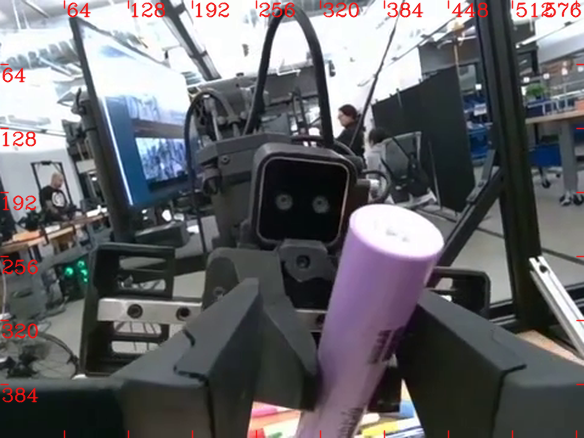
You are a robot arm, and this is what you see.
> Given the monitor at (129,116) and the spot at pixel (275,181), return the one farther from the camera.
the monitor at (129,116)
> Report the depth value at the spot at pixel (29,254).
4.449 metres
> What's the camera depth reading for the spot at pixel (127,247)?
0.174 metres
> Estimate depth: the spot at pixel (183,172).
1.220 metres
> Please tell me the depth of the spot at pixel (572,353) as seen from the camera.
0.488 metres
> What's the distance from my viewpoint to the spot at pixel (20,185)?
4.724 metres
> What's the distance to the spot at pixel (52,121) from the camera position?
4.977 metres
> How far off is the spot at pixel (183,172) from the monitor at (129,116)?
0.282 metres
